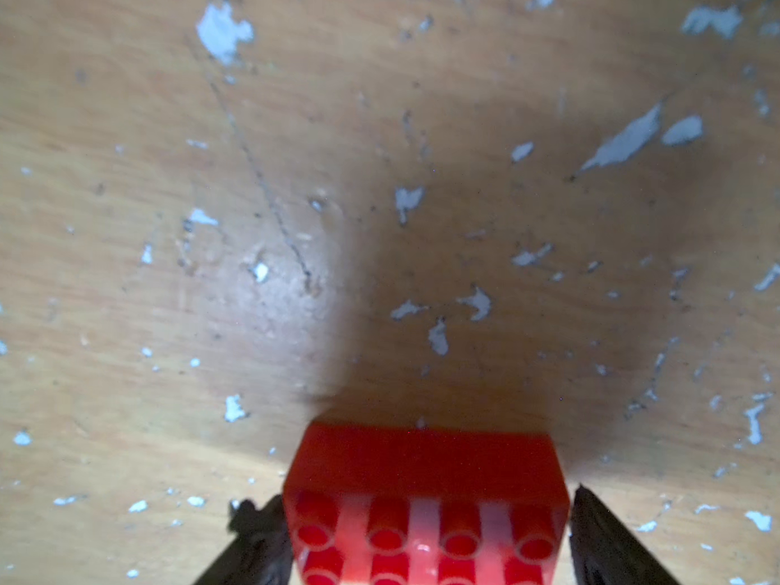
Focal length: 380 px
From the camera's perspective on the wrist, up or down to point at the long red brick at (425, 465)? up
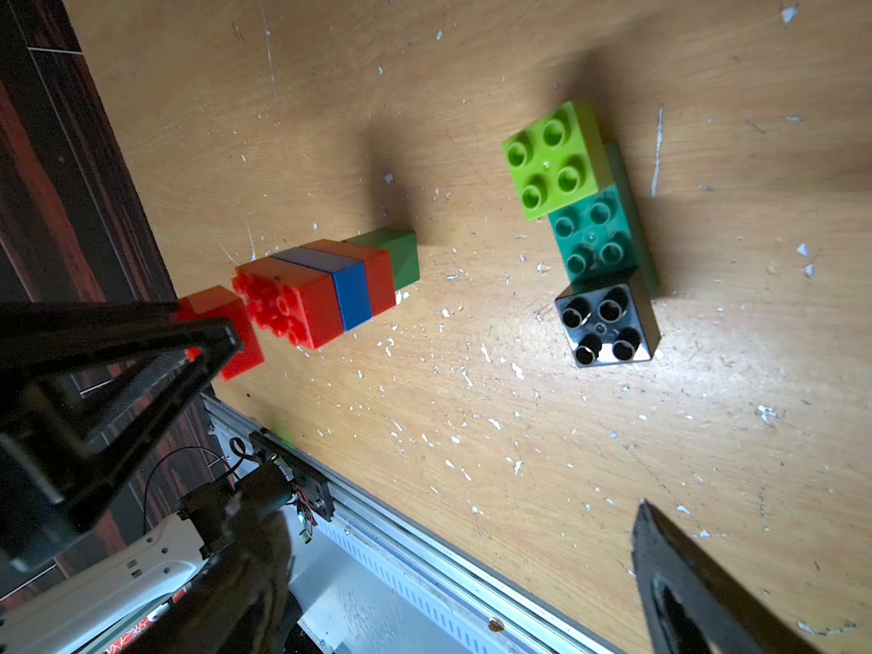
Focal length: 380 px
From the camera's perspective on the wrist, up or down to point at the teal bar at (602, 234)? up
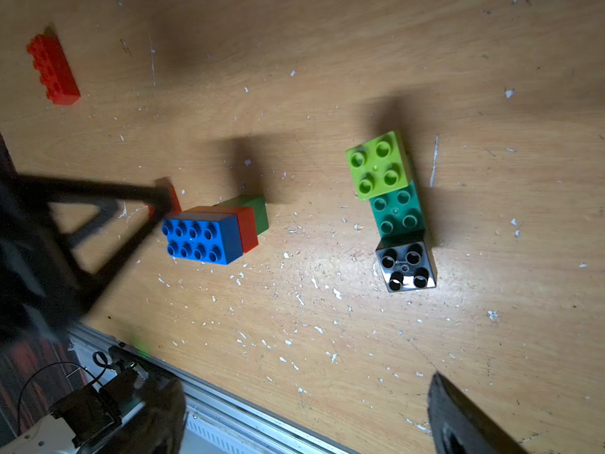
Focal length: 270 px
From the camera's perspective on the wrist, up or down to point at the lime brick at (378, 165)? up
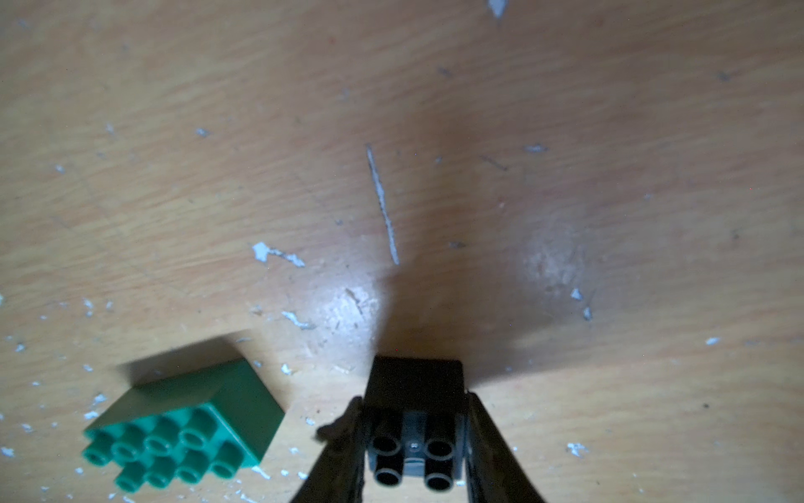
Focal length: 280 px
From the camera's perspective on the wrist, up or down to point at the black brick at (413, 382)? up
